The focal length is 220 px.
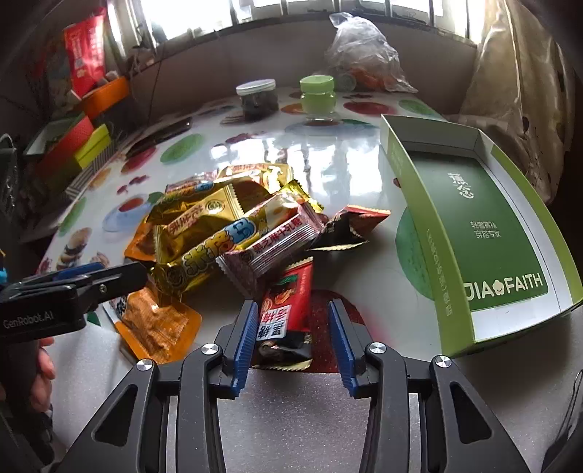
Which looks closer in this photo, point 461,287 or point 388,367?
point 388,367

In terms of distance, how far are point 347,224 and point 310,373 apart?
3.57 inches

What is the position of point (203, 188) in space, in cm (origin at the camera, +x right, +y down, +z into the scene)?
(-7.1, -4.9, 17.0)

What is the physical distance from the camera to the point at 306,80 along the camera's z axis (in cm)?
26.8

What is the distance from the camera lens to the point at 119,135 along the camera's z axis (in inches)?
19.24

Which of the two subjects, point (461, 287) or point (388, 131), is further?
point (388, 131)

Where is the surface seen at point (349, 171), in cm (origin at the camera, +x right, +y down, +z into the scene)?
(5.7, -7.5, 20.5)

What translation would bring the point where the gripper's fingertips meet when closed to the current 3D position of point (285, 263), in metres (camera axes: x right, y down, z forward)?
(-0.004, -0.027, 0.010)

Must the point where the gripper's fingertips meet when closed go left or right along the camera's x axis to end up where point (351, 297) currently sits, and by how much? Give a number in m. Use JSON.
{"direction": "right", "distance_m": 0.036}

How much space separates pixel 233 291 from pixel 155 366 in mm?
84

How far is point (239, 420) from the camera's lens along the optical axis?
3.53 inches

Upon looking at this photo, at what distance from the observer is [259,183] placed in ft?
0.55

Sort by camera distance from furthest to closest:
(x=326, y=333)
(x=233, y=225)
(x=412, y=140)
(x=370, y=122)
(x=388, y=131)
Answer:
(x=370, y=122)
(x=412, y=140)
(x=388, y=131)
(x=233, y=225)
(x=326, y=333)

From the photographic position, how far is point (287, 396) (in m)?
0.10

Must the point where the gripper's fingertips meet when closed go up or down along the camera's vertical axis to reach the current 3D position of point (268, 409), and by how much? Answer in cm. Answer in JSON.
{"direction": "down", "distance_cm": 4.6}

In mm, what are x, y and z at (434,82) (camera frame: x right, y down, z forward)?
(422, -485, 415)

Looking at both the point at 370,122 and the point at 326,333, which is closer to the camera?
the point at 326,333

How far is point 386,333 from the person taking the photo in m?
0.11

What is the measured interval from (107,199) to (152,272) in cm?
25.6

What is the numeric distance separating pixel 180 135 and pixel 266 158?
250 mm

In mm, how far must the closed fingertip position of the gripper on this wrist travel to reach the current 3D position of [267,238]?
46

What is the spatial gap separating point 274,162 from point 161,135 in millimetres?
313

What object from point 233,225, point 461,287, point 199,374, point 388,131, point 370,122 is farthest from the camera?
point 370,122

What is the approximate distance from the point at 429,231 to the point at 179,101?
72.6 cm

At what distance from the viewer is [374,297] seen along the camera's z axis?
5.03 inches

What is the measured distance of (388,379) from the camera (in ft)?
0.19

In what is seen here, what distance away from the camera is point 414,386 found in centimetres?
6.1
